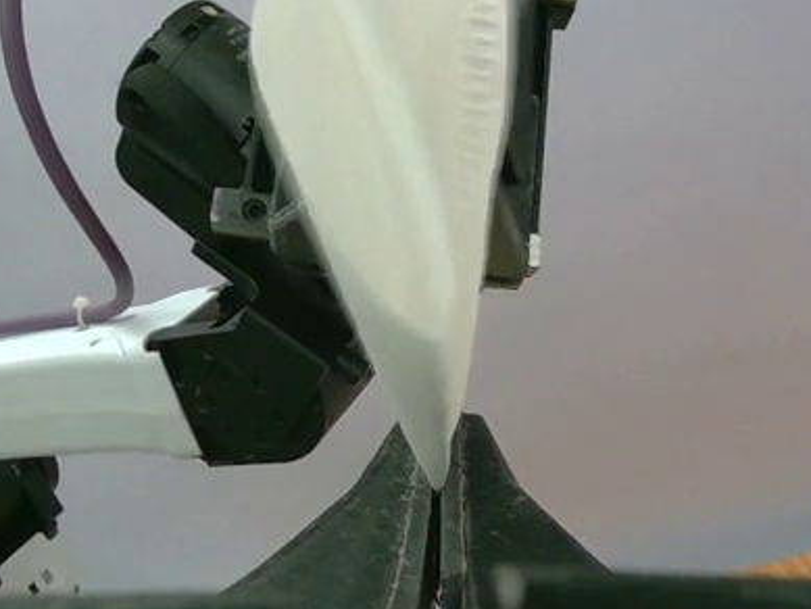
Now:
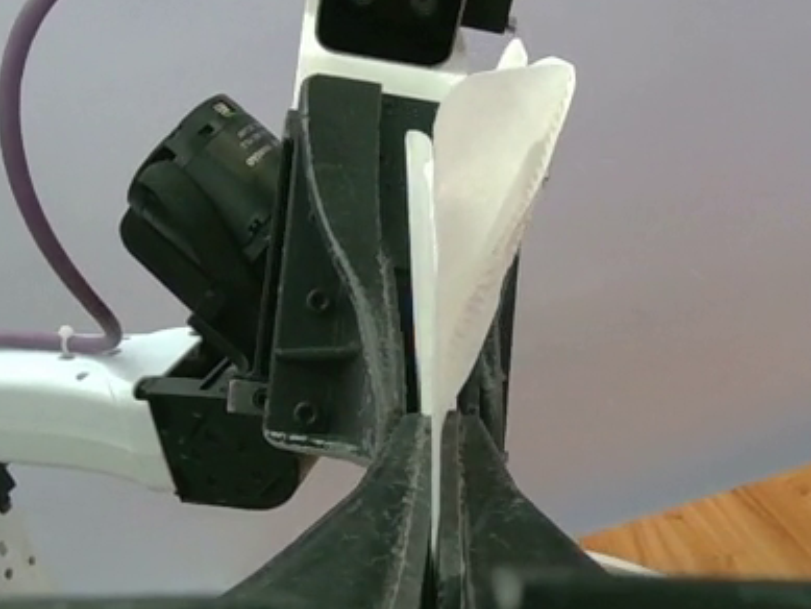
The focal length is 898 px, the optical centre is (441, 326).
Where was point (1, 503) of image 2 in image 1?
[47, 528]
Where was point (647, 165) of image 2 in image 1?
[747, 198]
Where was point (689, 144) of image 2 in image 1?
[794, 178]
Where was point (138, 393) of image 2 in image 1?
moved
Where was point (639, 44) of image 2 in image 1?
[744, 69]
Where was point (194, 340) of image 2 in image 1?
moved
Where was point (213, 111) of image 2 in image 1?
moved
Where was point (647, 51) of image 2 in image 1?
[753, 76]
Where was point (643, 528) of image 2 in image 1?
hidden
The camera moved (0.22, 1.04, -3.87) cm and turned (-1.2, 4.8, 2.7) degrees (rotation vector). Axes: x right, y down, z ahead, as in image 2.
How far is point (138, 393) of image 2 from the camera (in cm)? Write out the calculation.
Same point in image 1: it moved, so can't triangulate
Depth by eye ≈ 37.0 cm
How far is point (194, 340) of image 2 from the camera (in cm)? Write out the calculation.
Same point in image 1: it moved, so can't triangulate
Depth by eye ≈ 39.6 cm
